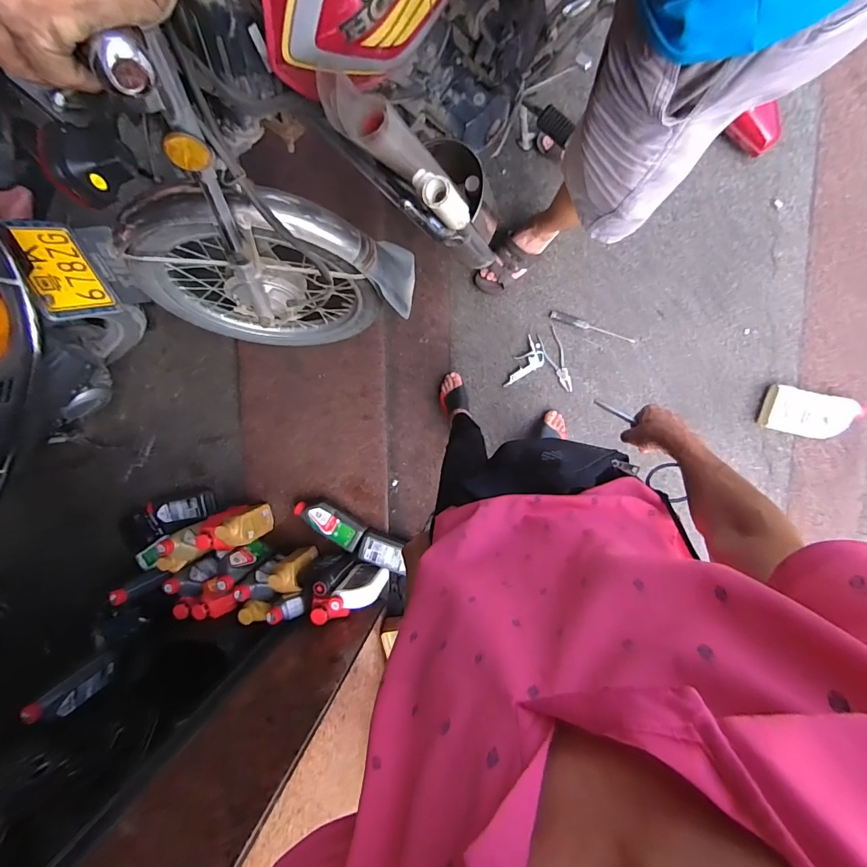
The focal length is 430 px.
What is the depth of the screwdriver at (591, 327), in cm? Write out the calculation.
Opposite edges: (548, 313), (636, 340)
Physical size across the line of sight ~ 27.2 cm
Size in pixels = sqrt((636 - 548)**2 + (340 - 313)**2) = 92 px
Depth = focal length * physical size / size in pixels = 430 * 27.2 / 92 = 127.1 cm
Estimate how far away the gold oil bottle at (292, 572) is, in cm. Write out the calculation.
Opposite edges: (308, 546), (283, 594)
Physical size across the line of sight ~ 17.4 cm
Size in pixels = sqrt((308 - 283)**2 + (594 - 546)**2) = 54 px
Depth = focal length * physical size / size in pixels = 430 * 17.4 / 54 = 138.6 cm
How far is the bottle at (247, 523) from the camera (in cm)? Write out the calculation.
Opposite edges: (214, 543), (273, 514)
Physical size across the line of sight ~ 21.3 cm
Size in pixels = sqrt((273 - 214)**2 + (543 - 514)**2) = 66 px
Depth = focal length * physical size / size in pixels = 430 * 21.3 / 66 = 138.8 cm
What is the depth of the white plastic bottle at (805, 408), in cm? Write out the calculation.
Opposite edges: (765, 393), (866, 415)
Physical size across the line of sight ~ 29.0 cm
Size in pixels = sqrt((866 - 765)**2 + (415 - 393)**2) = 103 px
Depth = focal length * physical size / size in pixels = 430 * 29.0 / 103 = 121.1 cm
